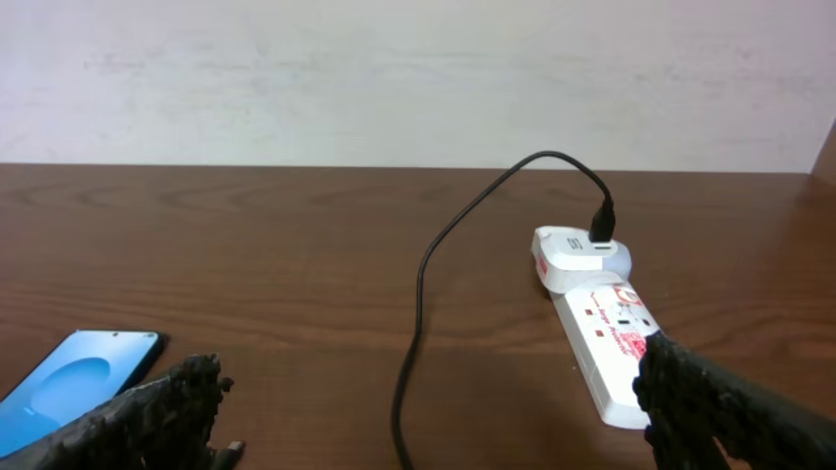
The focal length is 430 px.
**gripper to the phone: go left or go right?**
left

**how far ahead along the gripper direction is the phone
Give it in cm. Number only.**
15.7

